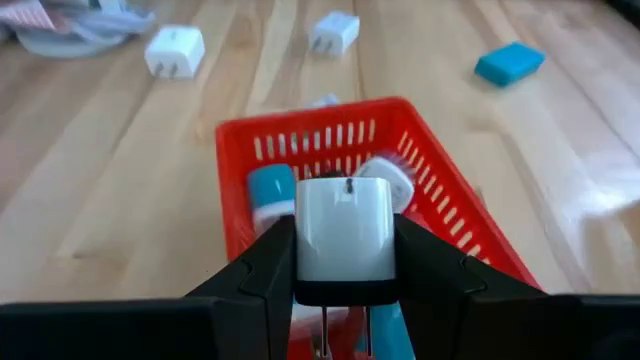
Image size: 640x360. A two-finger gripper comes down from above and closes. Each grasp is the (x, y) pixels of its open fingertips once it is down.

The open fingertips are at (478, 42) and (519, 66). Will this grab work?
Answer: No

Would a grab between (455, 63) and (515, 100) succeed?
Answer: No

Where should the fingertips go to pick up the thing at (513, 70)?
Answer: [[485, 49], [548, 81]]

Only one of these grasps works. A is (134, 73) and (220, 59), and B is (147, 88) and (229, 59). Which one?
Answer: A

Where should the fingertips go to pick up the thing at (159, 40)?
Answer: [[135, 71], [215, 45]]

